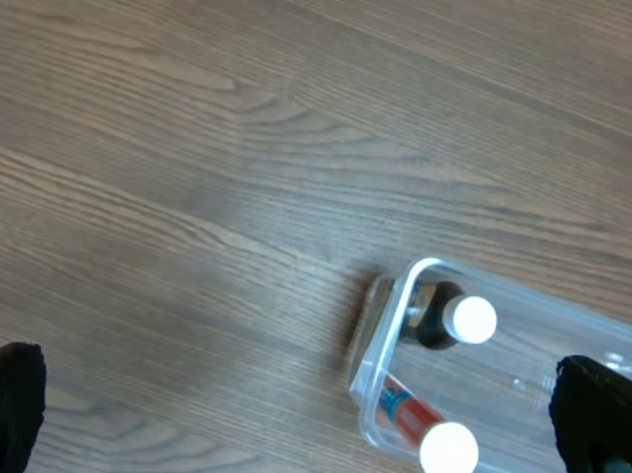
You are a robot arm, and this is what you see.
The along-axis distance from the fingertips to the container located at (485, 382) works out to 10.5 inches.
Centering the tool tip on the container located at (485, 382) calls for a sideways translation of 6.4 inches to the right.
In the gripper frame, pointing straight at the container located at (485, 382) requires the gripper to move down.
